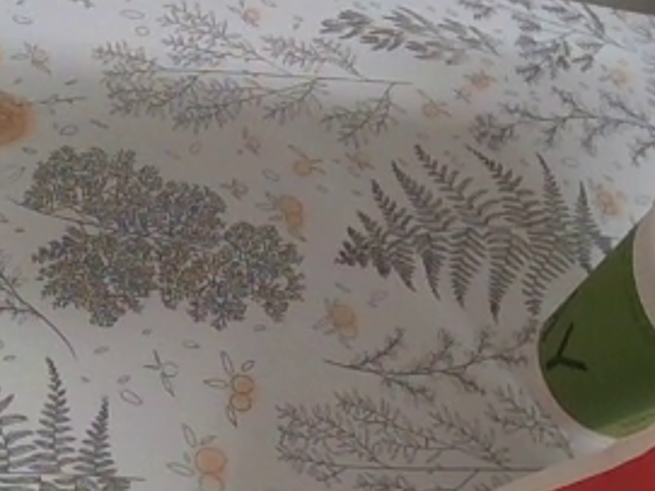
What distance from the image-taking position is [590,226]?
0.515 m

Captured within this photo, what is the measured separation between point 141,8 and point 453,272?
0.678 feet

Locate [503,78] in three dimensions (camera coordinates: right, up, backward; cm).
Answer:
(9.7, 9.3, -54.8)

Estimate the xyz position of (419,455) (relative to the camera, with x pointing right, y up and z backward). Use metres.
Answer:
(0.039, -0.091, -0.412)

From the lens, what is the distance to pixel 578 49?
58.4 cm

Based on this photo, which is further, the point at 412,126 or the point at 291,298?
the point at 412,126

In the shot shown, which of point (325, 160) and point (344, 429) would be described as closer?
point (344, 429)

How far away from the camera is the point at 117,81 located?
0.455 meters

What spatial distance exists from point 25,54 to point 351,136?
0.167 meters

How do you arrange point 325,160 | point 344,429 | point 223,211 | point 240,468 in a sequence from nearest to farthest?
point 240,468, point 344,429, point 223,211, point 325,160

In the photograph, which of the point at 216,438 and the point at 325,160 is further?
the point at 325,160

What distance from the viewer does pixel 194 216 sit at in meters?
0.432

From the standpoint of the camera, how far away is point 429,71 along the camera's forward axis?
0.531m

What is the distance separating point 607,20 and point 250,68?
0.806 ft

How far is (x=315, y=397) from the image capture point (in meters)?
0.408

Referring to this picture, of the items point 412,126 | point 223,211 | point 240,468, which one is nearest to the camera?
point 240,468

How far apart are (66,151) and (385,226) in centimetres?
15.7

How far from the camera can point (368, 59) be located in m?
0.520

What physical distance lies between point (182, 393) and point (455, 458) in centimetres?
12.4

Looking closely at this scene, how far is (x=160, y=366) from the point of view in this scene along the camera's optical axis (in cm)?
38.9

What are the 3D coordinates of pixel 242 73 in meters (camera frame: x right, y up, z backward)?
(-0.044, 0.087, -0.485)

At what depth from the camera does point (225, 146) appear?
0.458 meters

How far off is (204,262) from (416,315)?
10.3 centimetres
